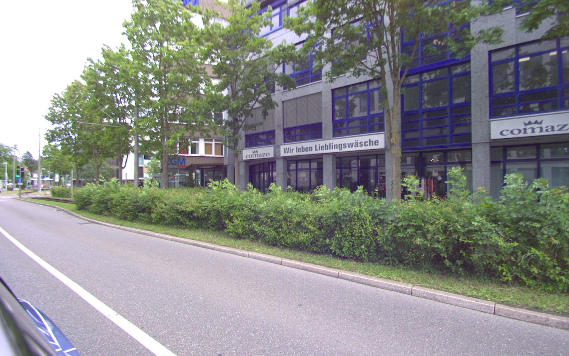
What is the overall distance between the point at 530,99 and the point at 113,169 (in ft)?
208

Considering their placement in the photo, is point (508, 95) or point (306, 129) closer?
point (508, 95)

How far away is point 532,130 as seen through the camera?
11.1 metres

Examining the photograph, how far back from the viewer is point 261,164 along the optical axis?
2573 cm

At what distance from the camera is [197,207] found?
28.2 ft

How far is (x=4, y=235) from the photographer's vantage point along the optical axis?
909cm

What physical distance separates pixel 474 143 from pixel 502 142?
4.54 feet

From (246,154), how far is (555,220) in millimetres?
18858

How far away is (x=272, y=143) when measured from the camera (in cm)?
2024

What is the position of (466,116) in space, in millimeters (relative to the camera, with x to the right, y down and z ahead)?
(8324, -2626, 13237)

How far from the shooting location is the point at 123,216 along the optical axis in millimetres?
12173

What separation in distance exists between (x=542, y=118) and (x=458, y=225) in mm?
10162

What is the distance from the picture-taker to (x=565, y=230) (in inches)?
146

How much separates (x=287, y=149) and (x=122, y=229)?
11.0 m

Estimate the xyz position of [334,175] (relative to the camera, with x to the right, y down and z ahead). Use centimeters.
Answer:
(315, -10, 1720)

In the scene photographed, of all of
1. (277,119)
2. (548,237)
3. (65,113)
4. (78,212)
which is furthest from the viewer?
(65,113)

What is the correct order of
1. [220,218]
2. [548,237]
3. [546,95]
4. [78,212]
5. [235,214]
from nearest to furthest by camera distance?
[548,237] → [235,214] → [220,218] → [546,95] → [78,212]

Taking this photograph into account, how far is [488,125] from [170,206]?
42.1 ft

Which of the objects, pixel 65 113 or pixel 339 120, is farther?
pixel 65 113

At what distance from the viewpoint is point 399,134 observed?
10.6m

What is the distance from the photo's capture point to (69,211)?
56.6 ft

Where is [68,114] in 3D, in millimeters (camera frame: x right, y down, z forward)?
(-23720, -6747, 33105)
